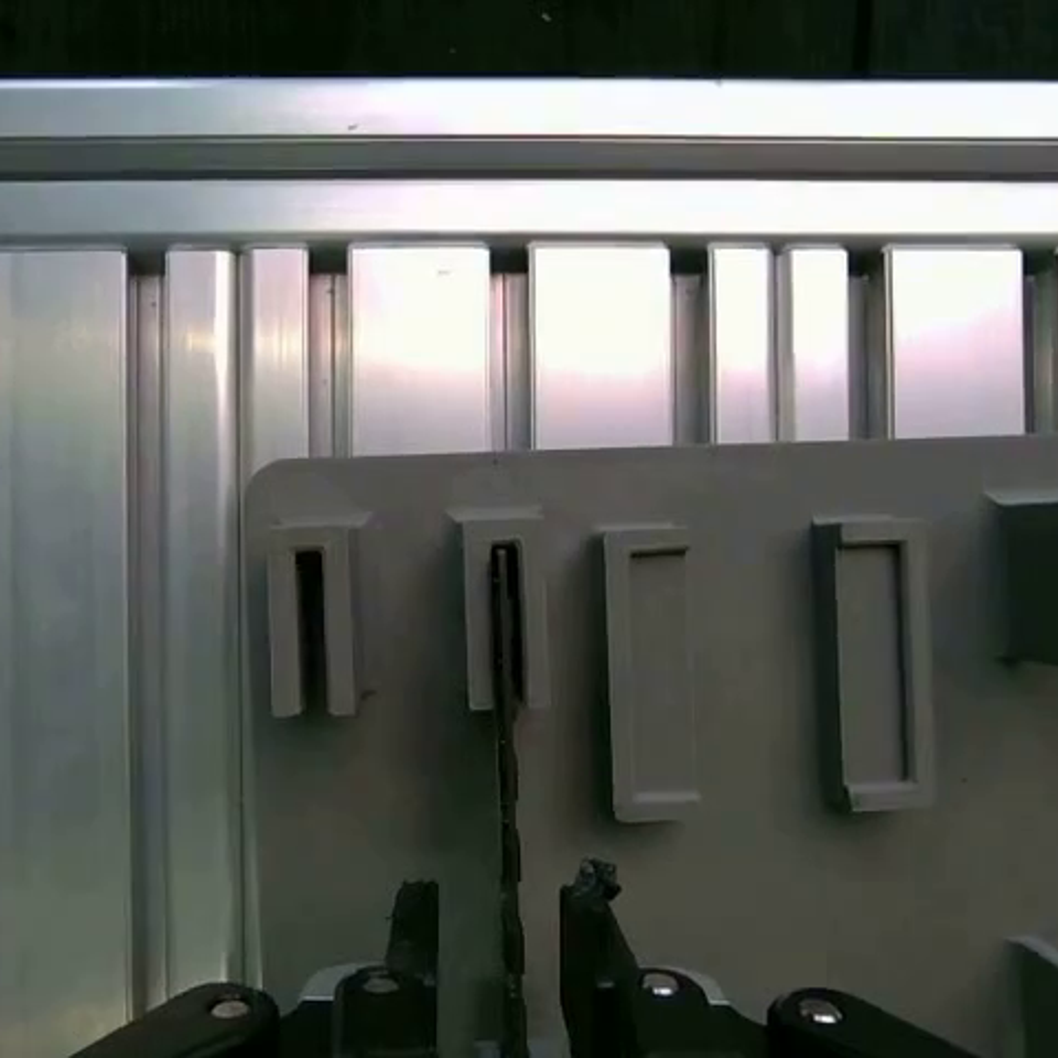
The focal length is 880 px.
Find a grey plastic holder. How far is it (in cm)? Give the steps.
Pixel: (871, 560)
Opposite edges: (869, 516), (880, 809)
Size in the image = √((880 - 869)² + (809 - 516)²) = 293 px
Physical size ≈ 5.9 cm
Depth = focal length · physical size / size in the image = 880 · 5.9 / 293 = 17.7 cm
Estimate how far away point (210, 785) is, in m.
0.188
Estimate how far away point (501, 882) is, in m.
0.179
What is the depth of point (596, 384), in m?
0.189
